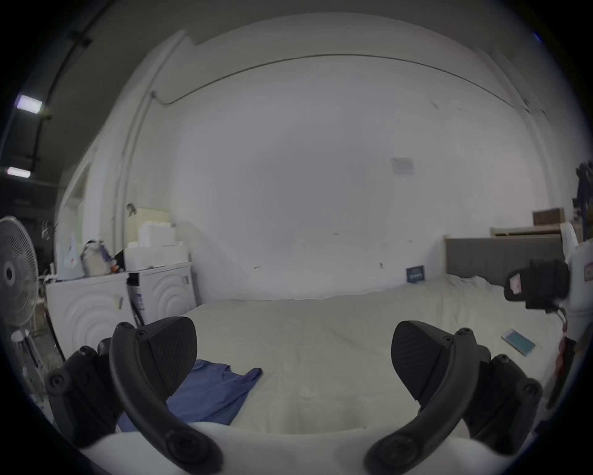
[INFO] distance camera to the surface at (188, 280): 1.30 m
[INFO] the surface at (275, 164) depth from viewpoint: 1.40 m
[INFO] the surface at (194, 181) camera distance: 1.53 m
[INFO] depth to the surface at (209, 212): 1.49 m
